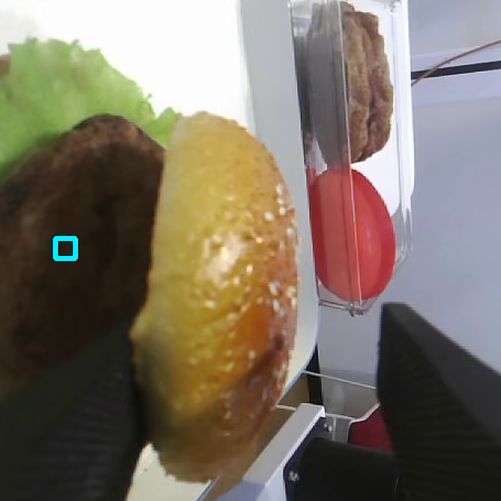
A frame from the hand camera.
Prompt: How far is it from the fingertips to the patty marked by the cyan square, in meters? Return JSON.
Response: {"estimate_m": 0.06}

